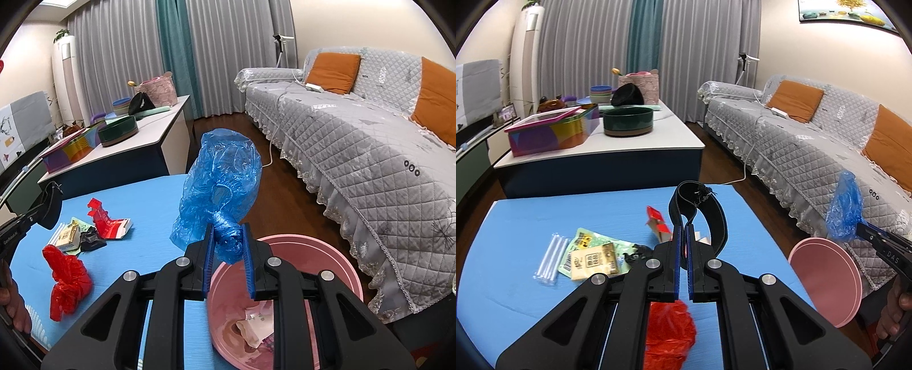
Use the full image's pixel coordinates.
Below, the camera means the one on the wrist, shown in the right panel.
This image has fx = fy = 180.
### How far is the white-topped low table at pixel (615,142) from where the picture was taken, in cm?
approximately 38.6 centimetres

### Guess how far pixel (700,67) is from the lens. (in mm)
approximately 1827 millimetres

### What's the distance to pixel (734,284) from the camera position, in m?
approximately 0.064 metres

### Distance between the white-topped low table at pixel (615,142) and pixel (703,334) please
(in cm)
approximately 41.3 centimetres

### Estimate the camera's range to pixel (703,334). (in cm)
approximately 16.1 centimetres

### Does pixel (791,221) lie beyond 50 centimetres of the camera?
yes

